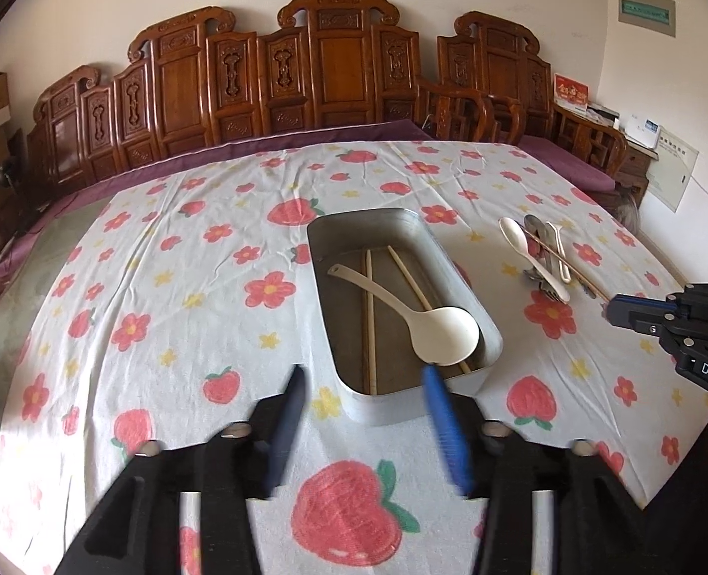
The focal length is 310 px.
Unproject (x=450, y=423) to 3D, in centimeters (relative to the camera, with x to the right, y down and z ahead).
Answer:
(2.8, 4.0, 8.0)

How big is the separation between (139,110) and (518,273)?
4.995 ft

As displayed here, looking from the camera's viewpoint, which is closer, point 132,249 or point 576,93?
point 132,249

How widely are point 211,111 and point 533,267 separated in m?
1.298

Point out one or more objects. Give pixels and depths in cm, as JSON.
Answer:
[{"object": "white spoon", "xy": [517, 240], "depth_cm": 37.5}, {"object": "grey metal tray", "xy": [318, 240], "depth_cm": 32.3}, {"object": "thin chopstick", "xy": [576, 271], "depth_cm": 32.5}, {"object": "white cloth", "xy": [168, 265], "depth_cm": 35.2}, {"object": "large white ladle", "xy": [442, 337], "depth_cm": 24.5}]

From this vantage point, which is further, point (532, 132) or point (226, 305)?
point (532, 132)

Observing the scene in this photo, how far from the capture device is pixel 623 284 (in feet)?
1.044

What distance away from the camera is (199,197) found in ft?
1.601

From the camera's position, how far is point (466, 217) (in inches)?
16.51

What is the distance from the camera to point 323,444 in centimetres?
20.0

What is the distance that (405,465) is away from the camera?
0.616 feet

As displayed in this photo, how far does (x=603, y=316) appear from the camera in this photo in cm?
27.8

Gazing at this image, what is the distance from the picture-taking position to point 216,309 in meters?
0.297

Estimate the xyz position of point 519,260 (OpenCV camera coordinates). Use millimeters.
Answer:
(211, -36, 351)

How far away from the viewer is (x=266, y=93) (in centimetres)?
105.3

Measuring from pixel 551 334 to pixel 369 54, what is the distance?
130.6 centimetres

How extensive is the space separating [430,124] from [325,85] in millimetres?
467

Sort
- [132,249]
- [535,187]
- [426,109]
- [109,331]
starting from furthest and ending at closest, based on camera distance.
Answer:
[426,109], [535,187], [132,249], [109,331]
